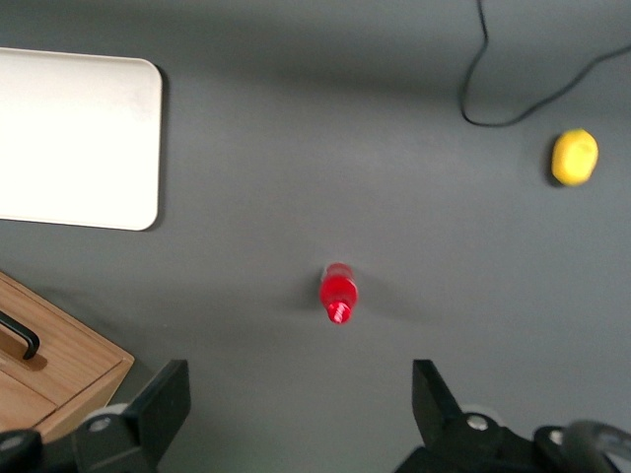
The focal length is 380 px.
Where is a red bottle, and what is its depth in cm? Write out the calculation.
Pixel: (339, 292)
Opposite edges: (319, 298), (357, 288)
Size in pixels = sqrt((357 - 319)^2 + (298 - 288)^2) = 39 px
Physical size: about 5.3 cm
Distance = focal length * physical size / size in pixels = 380 * 5.3 / 39 = 51.6 cm
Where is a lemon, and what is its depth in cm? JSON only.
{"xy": [574, 157], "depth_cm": 56.1}
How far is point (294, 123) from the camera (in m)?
0.60
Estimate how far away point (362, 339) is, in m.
0.64
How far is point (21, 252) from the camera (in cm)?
63.2
